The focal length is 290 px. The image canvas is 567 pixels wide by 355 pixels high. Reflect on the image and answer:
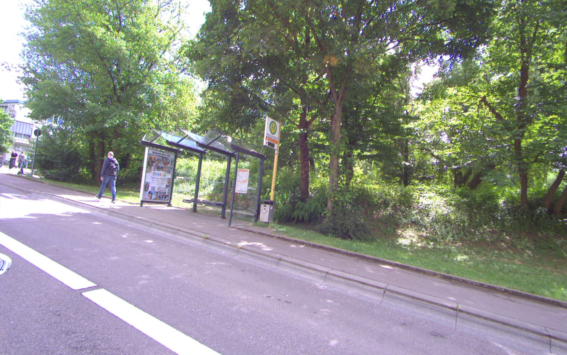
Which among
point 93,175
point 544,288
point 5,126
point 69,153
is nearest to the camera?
point 544,288

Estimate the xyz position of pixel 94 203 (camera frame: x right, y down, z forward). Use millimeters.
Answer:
(-6494, 610, 9970)

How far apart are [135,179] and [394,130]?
18.0 metres

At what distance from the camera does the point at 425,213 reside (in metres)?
12.2

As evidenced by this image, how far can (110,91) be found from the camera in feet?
51.8

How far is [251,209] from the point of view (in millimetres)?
13383

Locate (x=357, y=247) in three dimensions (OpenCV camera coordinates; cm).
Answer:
(188, 155, 759)

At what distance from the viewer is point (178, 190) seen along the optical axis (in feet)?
59.0

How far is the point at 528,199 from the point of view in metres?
11.2

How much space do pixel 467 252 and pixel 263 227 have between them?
6469 millimetres

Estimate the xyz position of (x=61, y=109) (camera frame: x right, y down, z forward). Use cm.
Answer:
(-1102, -359, 1439)

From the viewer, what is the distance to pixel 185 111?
21.9 m

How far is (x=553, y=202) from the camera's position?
11073 millimetres

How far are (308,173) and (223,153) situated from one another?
15.6 feet

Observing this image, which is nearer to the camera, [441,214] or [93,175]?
[441,214]

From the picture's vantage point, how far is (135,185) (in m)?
20.2

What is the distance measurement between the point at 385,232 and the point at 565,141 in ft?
18.6

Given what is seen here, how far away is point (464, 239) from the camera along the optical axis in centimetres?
1011

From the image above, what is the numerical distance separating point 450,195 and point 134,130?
58.7 ft

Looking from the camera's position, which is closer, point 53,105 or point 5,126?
point 53,105

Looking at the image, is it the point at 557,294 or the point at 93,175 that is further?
the point at 93,175

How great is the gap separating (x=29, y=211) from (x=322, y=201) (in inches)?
385

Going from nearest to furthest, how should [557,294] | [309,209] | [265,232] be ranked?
1. [557,294]
2. [265,232]
3. [309,209]
